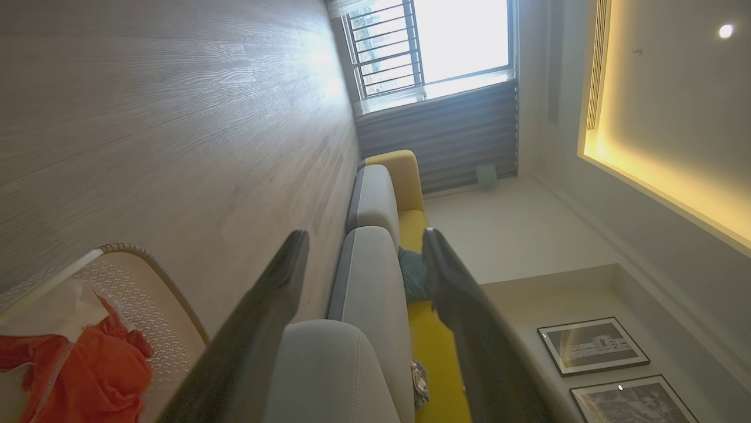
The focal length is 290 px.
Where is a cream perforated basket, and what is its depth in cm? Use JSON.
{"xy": [118, 268], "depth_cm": 39.1}
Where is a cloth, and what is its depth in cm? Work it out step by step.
Location: (410, 259)
Endpoints: (409, 251), (419, 301)
Apparent span = sqrt((419 - 409)^2 + (301 - 251)^2) = 51 px
Physical span ≈ 36.5 cm
Depth = focal length * physical span / apparent span = 290 * 36.5 / 51 = 207.5 cm
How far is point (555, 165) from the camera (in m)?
3.30
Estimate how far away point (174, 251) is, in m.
0.60
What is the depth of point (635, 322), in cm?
206.2
